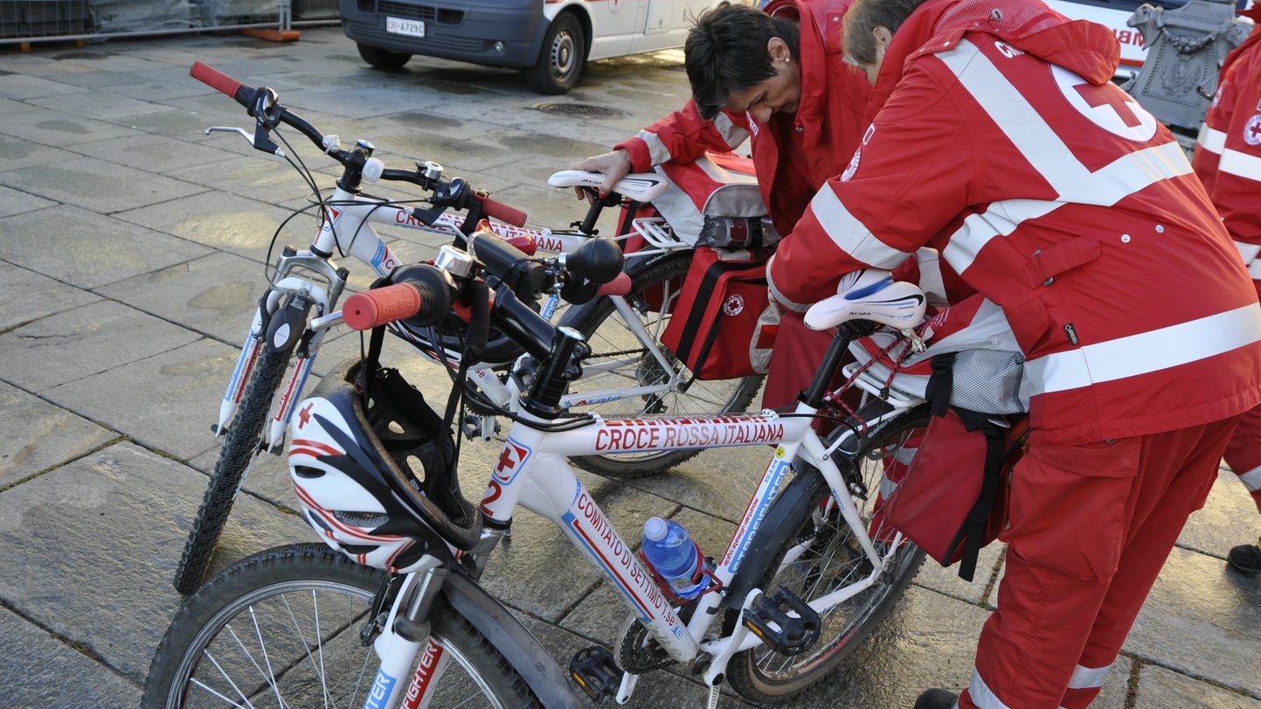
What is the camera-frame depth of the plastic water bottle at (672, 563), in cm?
218.8
